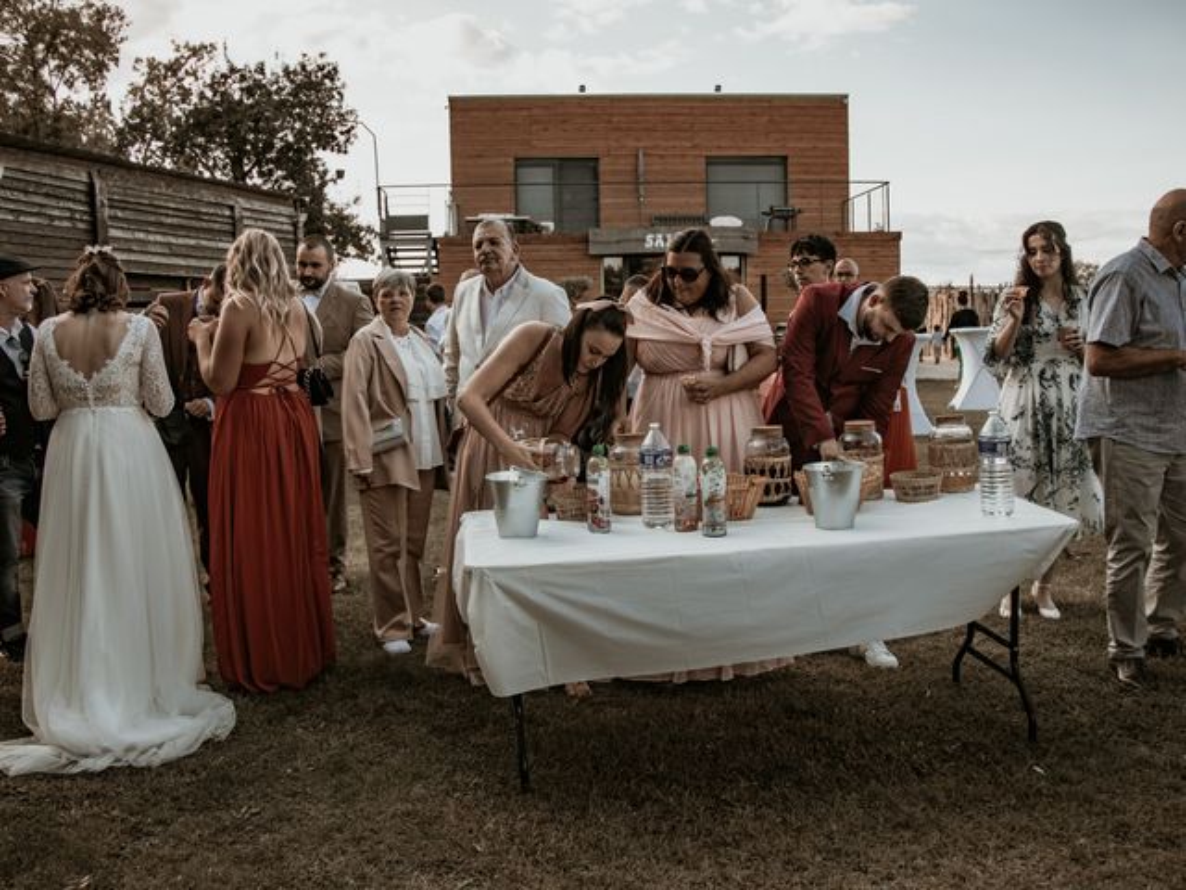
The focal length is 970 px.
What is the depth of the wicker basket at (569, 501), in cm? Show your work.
Edges: (567, 480), (567, 521)
Real span ≈ 14.2 cm
Apparent span = 521 - 480 = 41 px
Depth = focal length × real span / apparent span = 970 × 14.2 / 41 = 336.0 cm
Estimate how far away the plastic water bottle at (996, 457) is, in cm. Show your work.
Edges: (992, 411), (998, 516)
Real span ≈ 36.1 cm
Apparent span = √((998 - 992)² + (516 - 411)²) = 105 px
Depth = focal length × real span / apparent span = 970 × 36.1 / 105 = 333.5 cm
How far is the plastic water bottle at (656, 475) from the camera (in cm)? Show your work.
Edges: (655, 422), (656, 527)
Real span ≈ 35.2 cm
Apparent span = √((656 - 655)² + (527 - 422)²) = 105 px
Depth = focal length × real span / apparent span = 970 × 35.2 / 105 = 325.2 cm
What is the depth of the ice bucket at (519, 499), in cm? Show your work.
Edges: (516, 468), (516, 538)
Real span ≈ 22.8 cm
Apparent span = 538 - 468 = 70 px
Depth = focal length × real span / apparent span = 970 × 22.8 / 70 = 315.9 cm
